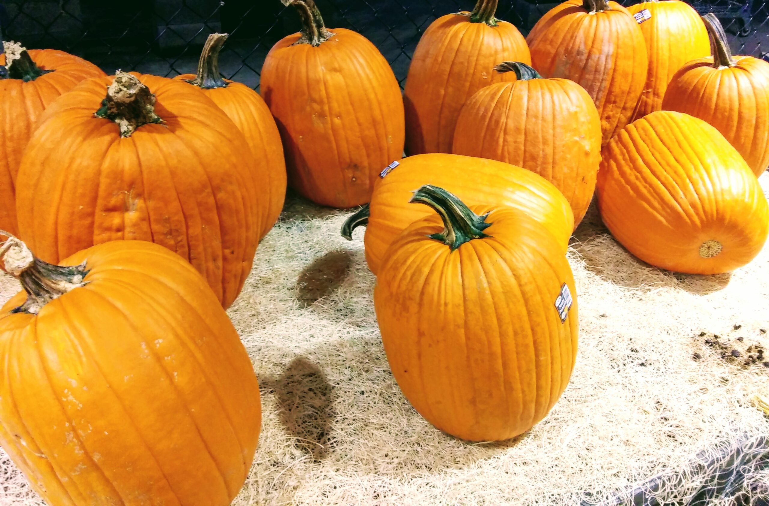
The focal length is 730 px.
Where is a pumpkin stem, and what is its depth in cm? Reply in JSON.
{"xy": [451, 216], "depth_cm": 95.7}
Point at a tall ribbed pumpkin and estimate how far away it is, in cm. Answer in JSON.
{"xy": [478, 317], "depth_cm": 91.7}
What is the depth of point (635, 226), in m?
1.40
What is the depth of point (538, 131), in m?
1.33
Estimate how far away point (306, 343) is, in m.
1.24
